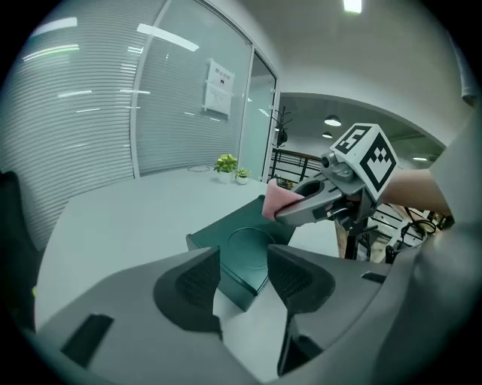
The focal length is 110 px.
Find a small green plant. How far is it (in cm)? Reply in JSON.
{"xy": [227, 163], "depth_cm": 57.1}
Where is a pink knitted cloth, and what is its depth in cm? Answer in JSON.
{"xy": [276, 198], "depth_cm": 16.4}
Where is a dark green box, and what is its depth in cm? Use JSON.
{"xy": [243, 234], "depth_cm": 19.7}
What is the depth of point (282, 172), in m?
2.551
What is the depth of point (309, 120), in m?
2.843
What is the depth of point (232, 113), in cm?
103.8
